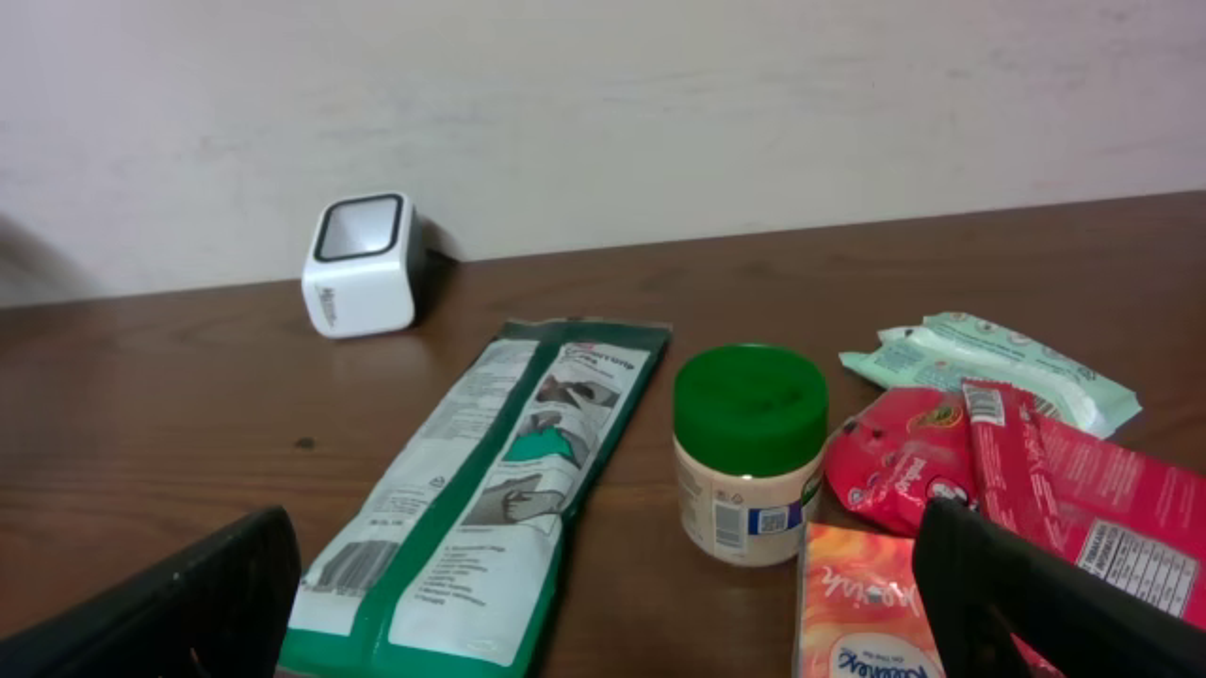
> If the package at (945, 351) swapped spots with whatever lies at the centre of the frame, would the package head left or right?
left
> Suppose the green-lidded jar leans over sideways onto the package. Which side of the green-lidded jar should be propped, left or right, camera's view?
right
